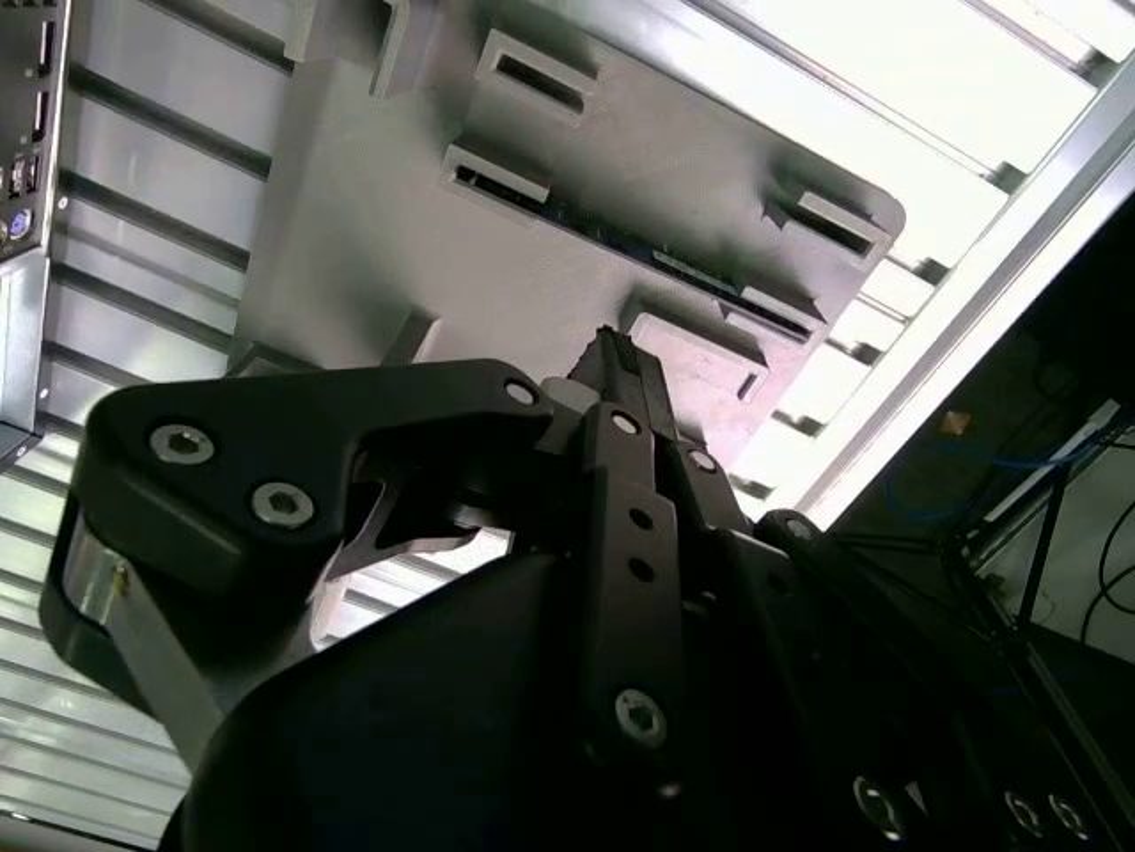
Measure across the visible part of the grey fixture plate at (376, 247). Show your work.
Physical span ≈ 21.9 cm
Edges: (281, 151), (859, 288)
Apparent span = sqrt((859 - 281)^2 + (288 - 151)^2) = 594 px
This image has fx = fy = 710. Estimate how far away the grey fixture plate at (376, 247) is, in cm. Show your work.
Distance = focal length * physical span / apparent span = 710 * 21.9 / 594 = 26.2 cm
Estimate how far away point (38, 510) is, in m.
0.352
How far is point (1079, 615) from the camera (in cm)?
133.7
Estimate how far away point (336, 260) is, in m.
0.269
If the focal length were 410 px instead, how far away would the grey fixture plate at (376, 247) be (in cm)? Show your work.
Distance = focal length * physical span / apparent span = 410 * 21.9 / 594 = 15.1 cm
